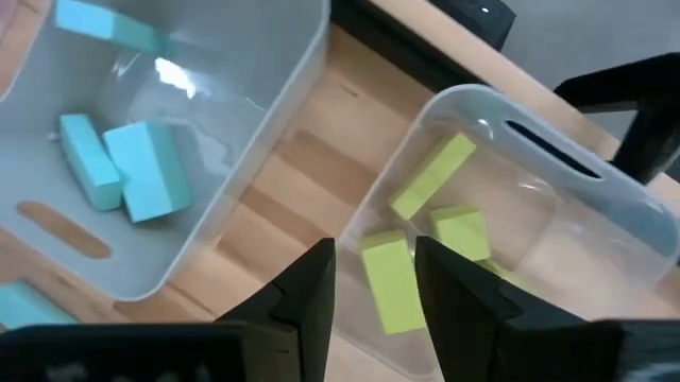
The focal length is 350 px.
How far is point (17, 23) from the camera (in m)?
0.244
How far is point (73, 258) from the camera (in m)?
0.186
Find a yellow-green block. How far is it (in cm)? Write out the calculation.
Position in the image: (454, 149)
Edges: (396, 212), (465, 137)
Apparent span = sqrt((465 - 396)**2 + (212 - 137)**2) = 102 px
True span ~ 6.1 cm
Distance = focal length * true span / apparent span = 350 * 6.1 / 102 = 20.9 cm
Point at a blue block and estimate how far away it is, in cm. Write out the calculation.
Position in the image: (140, 144)
Edges: (133, 123), (163, 214)
Apparent span = sqrt((163 - 133)**2 + (214 - 123)**2) = 96 px
True span ~ 6.0 cm
Distance = focal length * true span / apparent span = 350 * 6.0 / 96 = 21.9 cm
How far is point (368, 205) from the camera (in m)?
0.249
